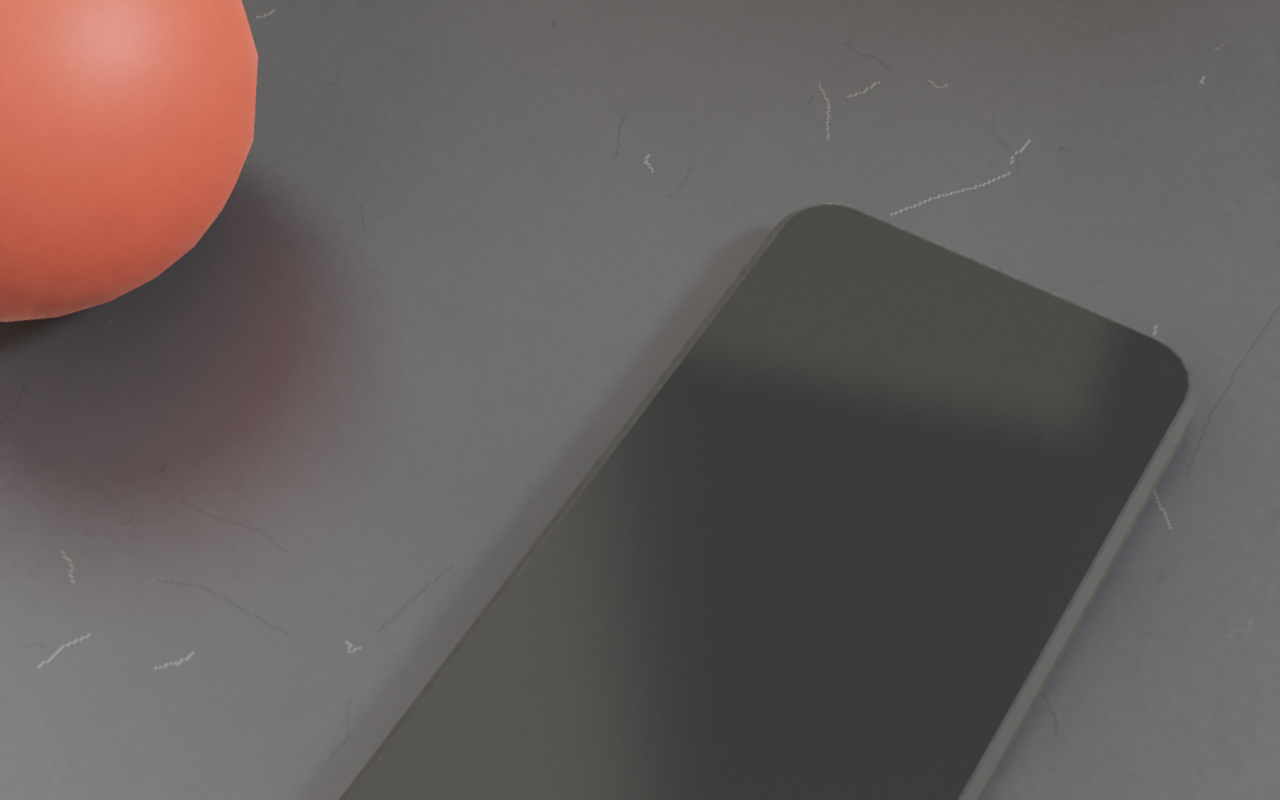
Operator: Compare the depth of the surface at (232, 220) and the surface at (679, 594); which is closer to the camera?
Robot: the surface at (679, 594)
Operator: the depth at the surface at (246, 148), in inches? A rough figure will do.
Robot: 12 in
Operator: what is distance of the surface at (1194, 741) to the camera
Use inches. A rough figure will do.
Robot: 10 in
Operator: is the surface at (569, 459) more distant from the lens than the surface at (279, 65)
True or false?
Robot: false
